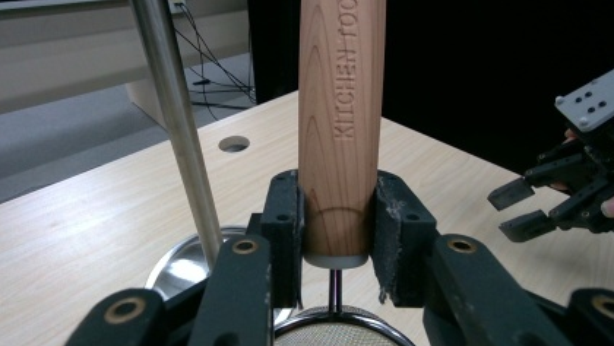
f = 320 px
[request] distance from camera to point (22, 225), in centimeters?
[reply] 37.2
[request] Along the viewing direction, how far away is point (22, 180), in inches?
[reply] 59.4
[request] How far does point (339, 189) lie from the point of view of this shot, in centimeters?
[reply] 9.1
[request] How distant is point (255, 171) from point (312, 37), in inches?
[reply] 15.4
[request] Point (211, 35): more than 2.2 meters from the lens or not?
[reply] No
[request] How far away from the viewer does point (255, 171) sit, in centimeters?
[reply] 46.7
